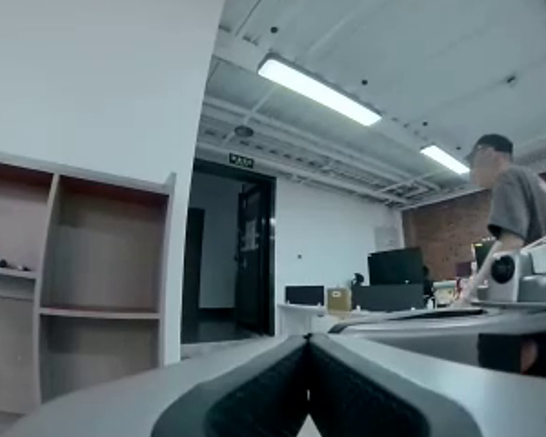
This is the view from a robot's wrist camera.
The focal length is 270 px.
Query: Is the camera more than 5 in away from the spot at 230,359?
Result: no
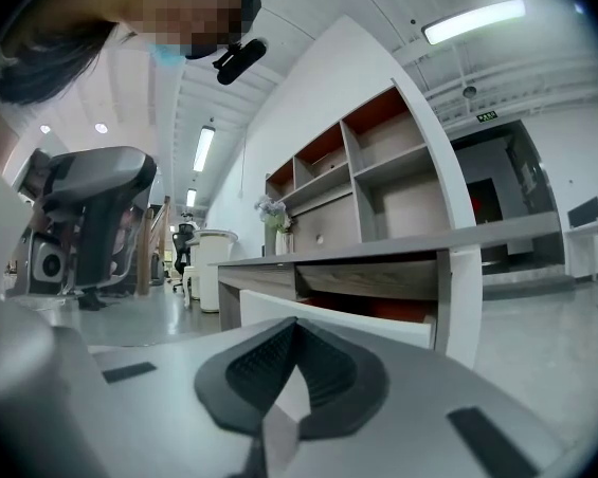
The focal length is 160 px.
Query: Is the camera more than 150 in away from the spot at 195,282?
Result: no
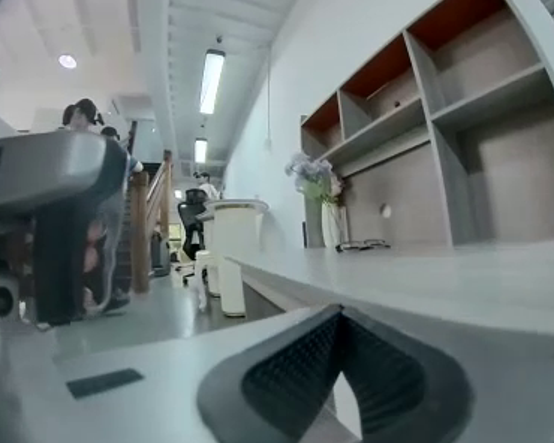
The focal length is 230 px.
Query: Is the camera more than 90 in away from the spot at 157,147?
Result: yes
